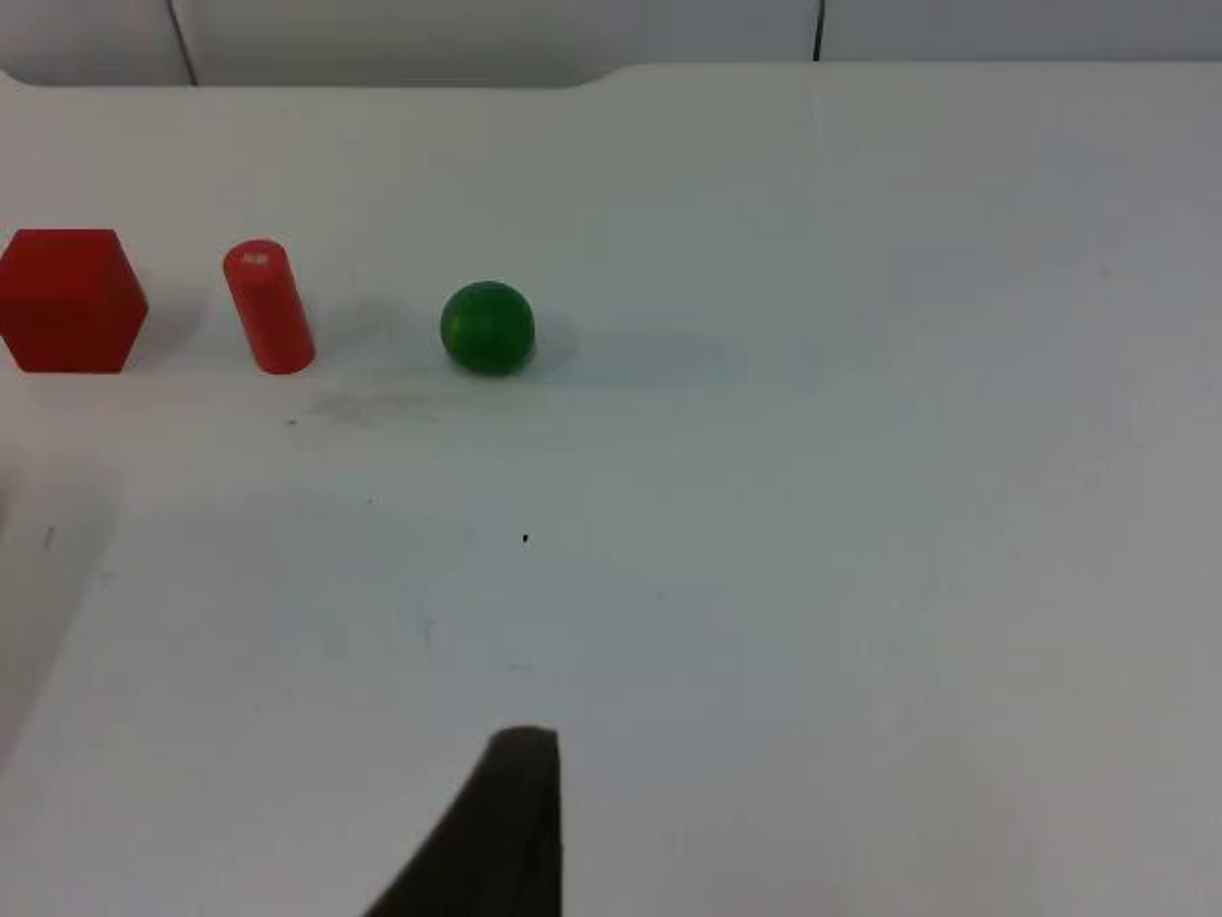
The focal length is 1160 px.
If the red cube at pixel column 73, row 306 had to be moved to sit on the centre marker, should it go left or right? right
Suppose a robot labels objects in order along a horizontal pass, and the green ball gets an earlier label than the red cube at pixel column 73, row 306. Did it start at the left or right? right
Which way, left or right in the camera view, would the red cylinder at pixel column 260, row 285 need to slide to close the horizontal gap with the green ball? right
